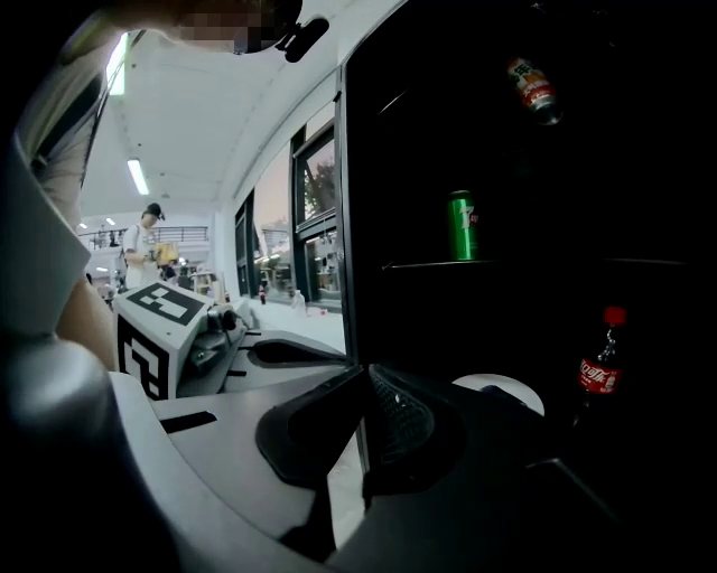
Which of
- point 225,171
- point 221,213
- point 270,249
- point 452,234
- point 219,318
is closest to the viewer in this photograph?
point 219,318

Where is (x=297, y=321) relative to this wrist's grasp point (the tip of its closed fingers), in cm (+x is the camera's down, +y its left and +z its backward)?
(20.4, 49.2, -103.5)

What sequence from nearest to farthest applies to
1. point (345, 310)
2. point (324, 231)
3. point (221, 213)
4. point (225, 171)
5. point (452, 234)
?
point (345, 310) < point (452, 234) < point (324, 231) < point (225, 171) < point (221, 213)

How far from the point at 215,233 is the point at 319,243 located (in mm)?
3690

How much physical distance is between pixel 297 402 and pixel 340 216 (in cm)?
17.4

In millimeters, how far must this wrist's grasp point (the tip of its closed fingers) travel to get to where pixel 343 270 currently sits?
106

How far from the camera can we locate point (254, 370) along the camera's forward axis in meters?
0.107

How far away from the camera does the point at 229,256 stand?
2.869 metres

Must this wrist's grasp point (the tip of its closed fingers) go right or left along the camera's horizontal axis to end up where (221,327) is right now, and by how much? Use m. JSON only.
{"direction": "left", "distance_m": 0.125}

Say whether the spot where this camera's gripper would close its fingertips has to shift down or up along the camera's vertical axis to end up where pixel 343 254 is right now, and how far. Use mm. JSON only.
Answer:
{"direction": "up", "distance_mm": 87}

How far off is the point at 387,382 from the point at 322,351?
0.083 metres

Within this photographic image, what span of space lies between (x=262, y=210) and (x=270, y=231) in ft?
1.402

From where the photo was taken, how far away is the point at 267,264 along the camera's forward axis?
214.5 cm

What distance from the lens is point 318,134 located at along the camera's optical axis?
3.655 ft

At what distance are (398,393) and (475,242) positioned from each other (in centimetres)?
23.5

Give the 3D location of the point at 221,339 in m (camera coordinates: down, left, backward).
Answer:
(0.048, 0.129, -0.118)

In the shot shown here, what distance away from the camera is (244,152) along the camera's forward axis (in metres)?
1.921

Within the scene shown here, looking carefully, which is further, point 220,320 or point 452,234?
point 452,234

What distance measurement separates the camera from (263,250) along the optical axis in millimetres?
2167

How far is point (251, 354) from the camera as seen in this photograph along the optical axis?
0.123 meters

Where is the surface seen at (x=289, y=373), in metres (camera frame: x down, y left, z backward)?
(0.067, 0.060, -0.115)

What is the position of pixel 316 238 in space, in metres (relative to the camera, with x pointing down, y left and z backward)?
(-0.399, 0.435, -1.383)

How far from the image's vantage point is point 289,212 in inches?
55.28

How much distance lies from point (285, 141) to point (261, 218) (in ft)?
3.587

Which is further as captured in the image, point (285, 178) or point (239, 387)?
point (285, 178)

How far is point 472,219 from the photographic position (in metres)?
0.217

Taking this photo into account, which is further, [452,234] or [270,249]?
[270,249]
